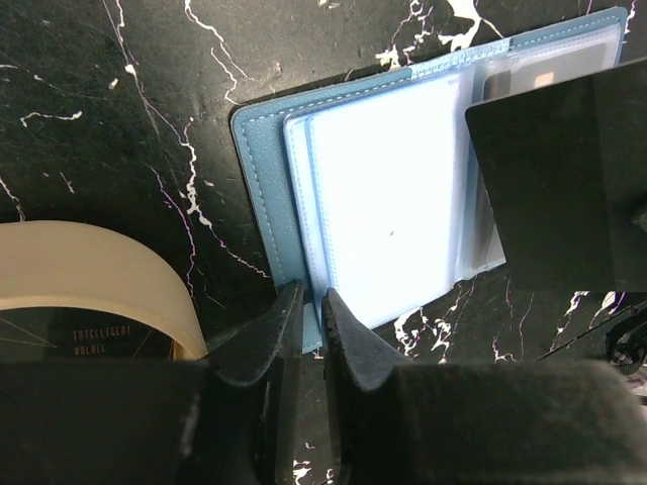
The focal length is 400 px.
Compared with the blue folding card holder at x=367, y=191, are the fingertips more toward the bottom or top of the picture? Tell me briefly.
The fingertips are nearer the bottom of the picture than the blue folding card holder at x=367, y=191.

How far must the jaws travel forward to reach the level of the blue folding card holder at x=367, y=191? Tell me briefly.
Still 0.7 inches.

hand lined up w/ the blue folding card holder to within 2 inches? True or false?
True

